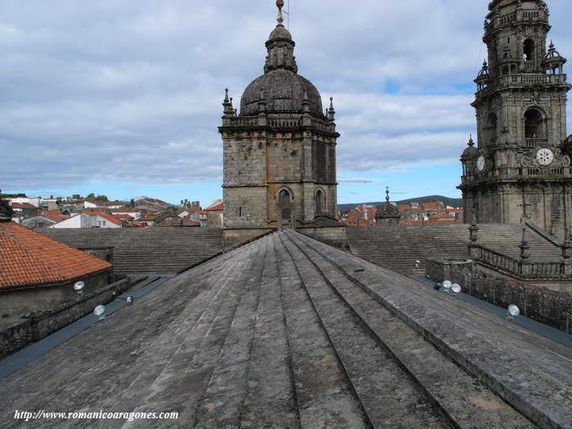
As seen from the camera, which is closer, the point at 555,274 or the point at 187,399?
the point at 187,399

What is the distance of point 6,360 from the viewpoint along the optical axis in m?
7.95

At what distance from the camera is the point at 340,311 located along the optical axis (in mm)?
3238

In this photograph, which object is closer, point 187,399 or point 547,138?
point 187,399

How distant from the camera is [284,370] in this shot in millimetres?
2305

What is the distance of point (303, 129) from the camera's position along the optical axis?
82.4 feet

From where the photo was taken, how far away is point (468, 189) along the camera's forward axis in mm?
33844

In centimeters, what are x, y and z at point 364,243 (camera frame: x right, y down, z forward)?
(527, 196, 2302)

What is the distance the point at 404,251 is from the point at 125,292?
16.3m

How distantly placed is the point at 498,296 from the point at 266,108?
20018mm

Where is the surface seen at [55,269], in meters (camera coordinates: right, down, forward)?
(-8.12, 1.93, 12.12)

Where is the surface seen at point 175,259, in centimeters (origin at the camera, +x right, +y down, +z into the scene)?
(-720, 292, 2241)

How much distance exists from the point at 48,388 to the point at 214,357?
6.00ft

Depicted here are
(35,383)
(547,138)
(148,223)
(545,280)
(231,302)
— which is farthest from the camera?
(148,223)

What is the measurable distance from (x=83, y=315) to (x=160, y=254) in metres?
12.5

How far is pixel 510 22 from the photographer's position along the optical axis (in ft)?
103

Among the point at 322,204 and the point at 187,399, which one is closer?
the point at 187,399

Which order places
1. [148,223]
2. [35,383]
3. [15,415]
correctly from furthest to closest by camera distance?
[148,223], [35,383], [15,415]

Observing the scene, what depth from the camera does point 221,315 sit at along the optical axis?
4121 mm

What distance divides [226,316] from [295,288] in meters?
1.04

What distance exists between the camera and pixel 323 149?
27.1m

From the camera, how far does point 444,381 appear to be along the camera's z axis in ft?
5.66

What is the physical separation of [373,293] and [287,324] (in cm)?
92
